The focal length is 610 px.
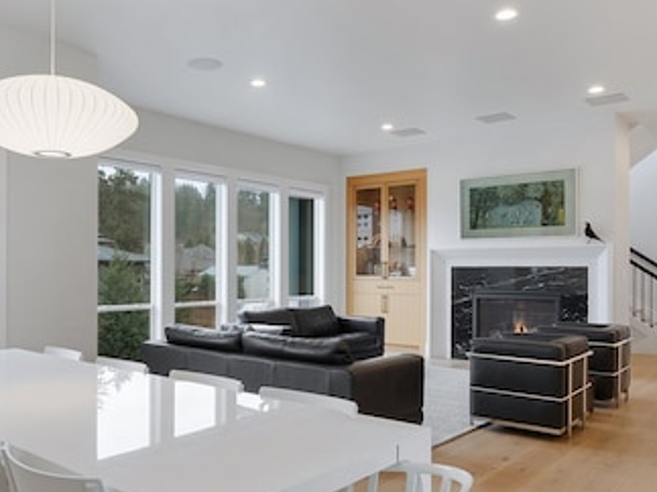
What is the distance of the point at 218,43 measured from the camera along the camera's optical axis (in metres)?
4.53

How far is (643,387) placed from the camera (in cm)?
633

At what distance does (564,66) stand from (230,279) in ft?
13.4

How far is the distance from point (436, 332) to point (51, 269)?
5.46m

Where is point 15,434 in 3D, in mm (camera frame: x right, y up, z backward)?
(-871, -523, -1550)

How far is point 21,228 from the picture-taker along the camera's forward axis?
405 centimetres

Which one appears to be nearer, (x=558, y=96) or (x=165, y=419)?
(x=165, y=419)

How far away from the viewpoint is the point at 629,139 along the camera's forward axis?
7.66m

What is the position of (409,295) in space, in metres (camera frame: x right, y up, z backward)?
(1.08, -0.72, -8.64)

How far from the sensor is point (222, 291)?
23.9 feet

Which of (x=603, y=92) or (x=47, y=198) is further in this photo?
(x=603, y=92)

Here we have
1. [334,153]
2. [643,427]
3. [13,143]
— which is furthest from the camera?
[334,153]

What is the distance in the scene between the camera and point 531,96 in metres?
6.25

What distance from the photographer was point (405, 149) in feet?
28.2

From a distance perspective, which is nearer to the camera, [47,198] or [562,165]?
[47,198]

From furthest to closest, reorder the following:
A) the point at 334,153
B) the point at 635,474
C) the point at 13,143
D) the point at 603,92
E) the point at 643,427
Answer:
the point at 334,153, the point at 603,92, the point at 643,427, the point at 635,474, the point at 13,143

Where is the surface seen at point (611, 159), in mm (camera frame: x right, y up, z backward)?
(2987, 904, -7134)

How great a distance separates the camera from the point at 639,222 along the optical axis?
33.1 feet

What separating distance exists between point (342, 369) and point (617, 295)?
4758mm

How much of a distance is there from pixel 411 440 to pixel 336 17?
3189 mm

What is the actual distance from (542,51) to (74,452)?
464 centimetres

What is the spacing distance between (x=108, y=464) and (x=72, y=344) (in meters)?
3.36

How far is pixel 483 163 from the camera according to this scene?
8014 millimetres
